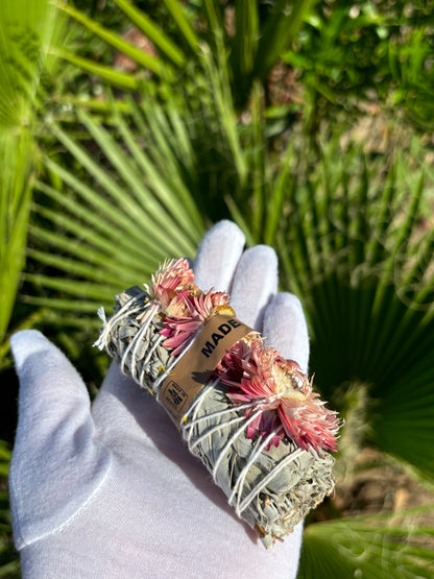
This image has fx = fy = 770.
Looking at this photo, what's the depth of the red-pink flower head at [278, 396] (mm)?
The range from the camera to the red-pink flower head at [278, 396] is 249 mm.
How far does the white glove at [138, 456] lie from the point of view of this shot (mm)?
In camera coordinates, the white glove at [138, 456] has a depth of 289 mm.
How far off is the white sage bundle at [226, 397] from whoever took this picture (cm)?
The white sage bundle at [226, 397] sits 26.2 cm from the camera.
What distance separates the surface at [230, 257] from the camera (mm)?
The camera is separated from the surface at [230, 257] by 347 mm.
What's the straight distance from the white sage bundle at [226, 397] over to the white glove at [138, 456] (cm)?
The white sage bundle at [226, 397] and the white glove at [138, 456] are 5.0 cm apart.
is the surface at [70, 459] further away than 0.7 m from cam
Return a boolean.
false
